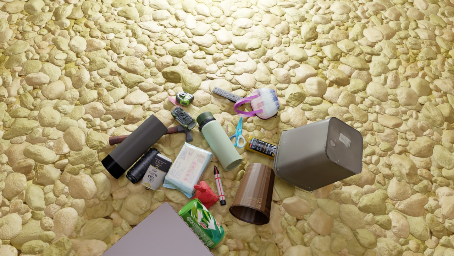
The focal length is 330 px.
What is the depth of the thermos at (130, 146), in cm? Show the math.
Edge pixels: (107, 171), (160, 121)
Actual size across the line of sight: about 25.4 cm
Apparent size = sqrt((160 - 107)^2 + (171 - 121)^2) = 73 px
Distance = focal length * actual size / apparent size = 330 * 25.4 / 73 = 114.8 cm
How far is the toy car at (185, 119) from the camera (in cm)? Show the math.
Edge pixels: (173, 109), (194, 127)
Actual size across the line of sight: about 10.2 cm
Apparent size = sqrt((194 - 173)^2 + (127 - 109)^2) = 28 px
Distance = focal length * actual size / apparent size = 330 * 10.2 / 28 = 120.2 cm
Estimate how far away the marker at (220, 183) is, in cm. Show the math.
Edge pixels: (215, 165), (223, 205)
Actual size across the line of sight: about 14.1 cm
Apparent size = sqrt((223 - 215)^2 + (205 - 165)^2) = 41 px
Distance = focal length * actual size / apparent size = 330 * 14.1 / 41 = 113.5 cm
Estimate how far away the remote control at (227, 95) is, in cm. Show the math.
Edge pixels: (212, 89), (239, 100)
Actual size across the line of sight: about 11.5 cm
Apparent size = sqrt((239 - 212)^2 + (100 - 89)^2) = 29 px
Distance = focal length * actual size / apparent size = 330 * 11.5 / 29 = 130.9 cm
